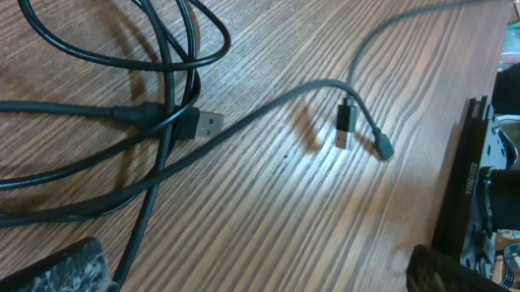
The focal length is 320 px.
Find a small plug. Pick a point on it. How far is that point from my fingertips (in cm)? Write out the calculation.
Where the fingertips would meet: at (257, 257), depth ≈ 9.5 cm
Small plug: at (346, 113), depth ≈ 23.7 cm
Ahead = object depth - fingertip depth = 23.7 - 9.5 = 14.2 cm
Right of the fingertips ≈ 6.4 cm
Down from the fingertips ≈ -5.6 cm
Total distance = √(ahead² + right² + down²) = √(14.2² + 6.4² + (-5.6)²) = 16.6 cm
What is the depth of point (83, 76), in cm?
13.5
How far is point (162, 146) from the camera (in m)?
0.146
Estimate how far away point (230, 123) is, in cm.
17.9
